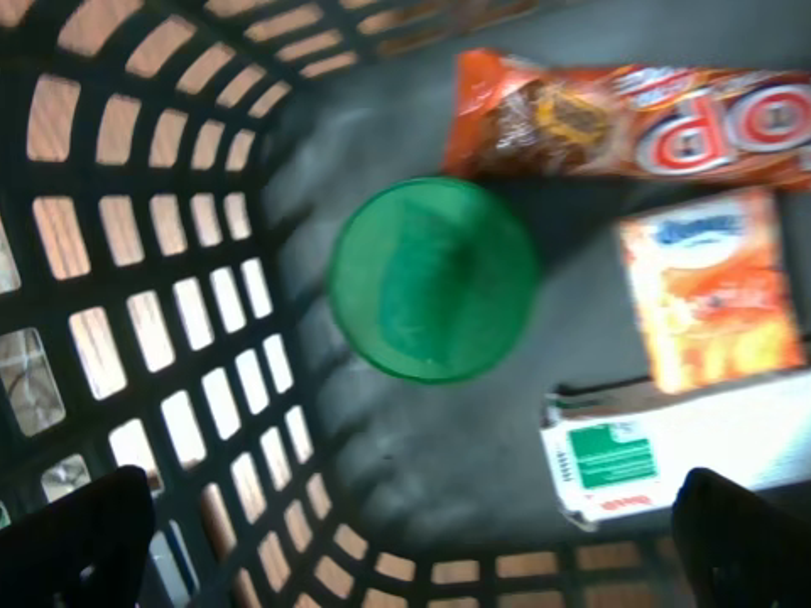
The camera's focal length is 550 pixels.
wrist-cam TCP alignment to the red snack bar at (788, 129) (metres; count right and up as positive) = [+0.142, +0.042]
end effector tip to the basket at (130, 149) distance (metres) = 0.141
forward reach from the fingertips to the red snack bar at (788, 129) (metres) = 0.140
